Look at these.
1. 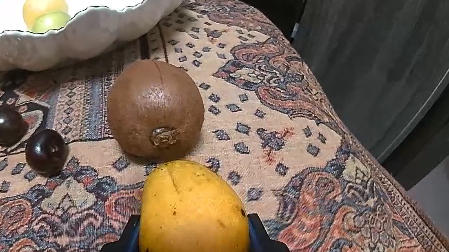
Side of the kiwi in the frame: left.
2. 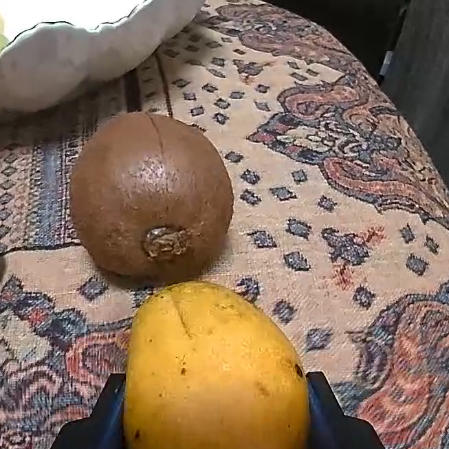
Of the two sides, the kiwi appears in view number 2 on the left.
